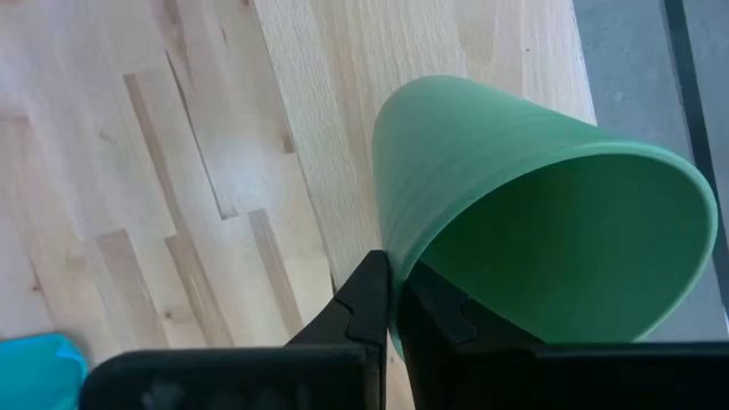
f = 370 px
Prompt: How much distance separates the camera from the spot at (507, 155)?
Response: About 8.3 cm

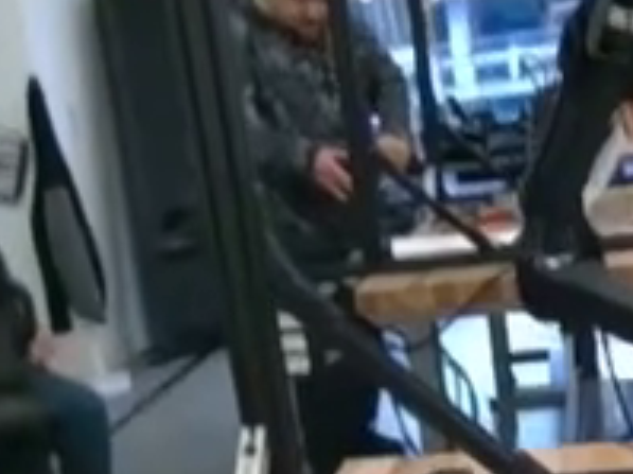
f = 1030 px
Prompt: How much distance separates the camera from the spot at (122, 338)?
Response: About 454.4 cm

